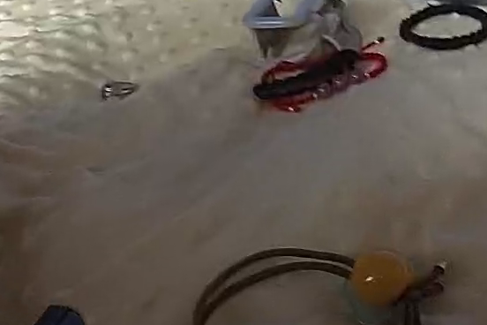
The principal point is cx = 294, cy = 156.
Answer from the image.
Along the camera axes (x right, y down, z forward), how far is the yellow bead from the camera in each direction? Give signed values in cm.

(2.3, 3.2, 14.9)

